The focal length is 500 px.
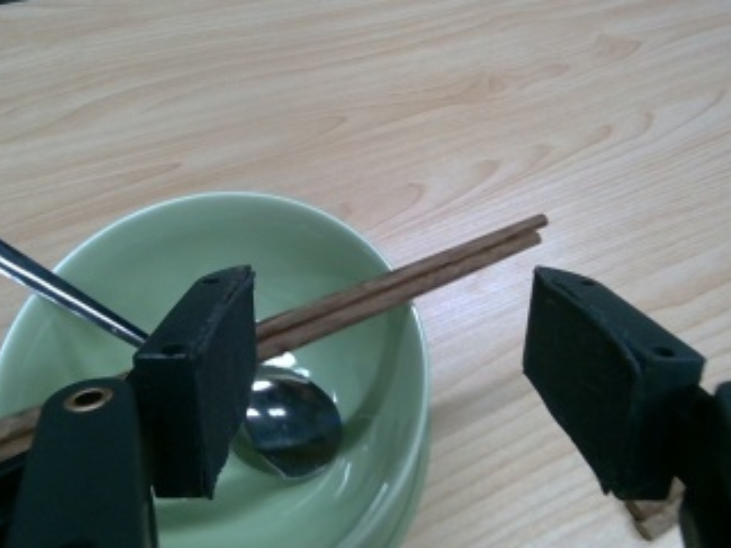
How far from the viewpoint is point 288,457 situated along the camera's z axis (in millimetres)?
166

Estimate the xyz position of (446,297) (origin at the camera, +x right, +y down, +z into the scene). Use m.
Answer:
(0.038, 0.011, 0.237)

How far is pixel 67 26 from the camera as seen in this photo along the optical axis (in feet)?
1.015

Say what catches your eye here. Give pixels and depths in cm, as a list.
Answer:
- spoon (286, 425): 16.5 cm
- green bowl (204, 243): 17.4 cm

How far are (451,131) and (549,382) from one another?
228mm

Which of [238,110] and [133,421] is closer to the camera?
[133,421]

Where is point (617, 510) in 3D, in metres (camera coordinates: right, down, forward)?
(0.098, 0.092, 0.196)

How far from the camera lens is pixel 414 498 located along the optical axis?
0.187 metres

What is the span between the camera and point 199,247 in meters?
0.174

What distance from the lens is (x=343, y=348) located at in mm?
188

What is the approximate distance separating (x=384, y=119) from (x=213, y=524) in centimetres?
22.7

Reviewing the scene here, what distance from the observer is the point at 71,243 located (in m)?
0.231

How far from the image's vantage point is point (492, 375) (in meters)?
0.219

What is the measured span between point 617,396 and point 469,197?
206mm

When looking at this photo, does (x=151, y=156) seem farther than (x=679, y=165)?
No

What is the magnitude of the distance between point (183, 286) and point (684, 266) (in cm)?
24.4

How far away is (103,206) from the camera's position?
24.3 cm

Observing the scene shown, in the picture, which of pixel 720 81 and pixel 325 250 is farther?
pixel 720 81
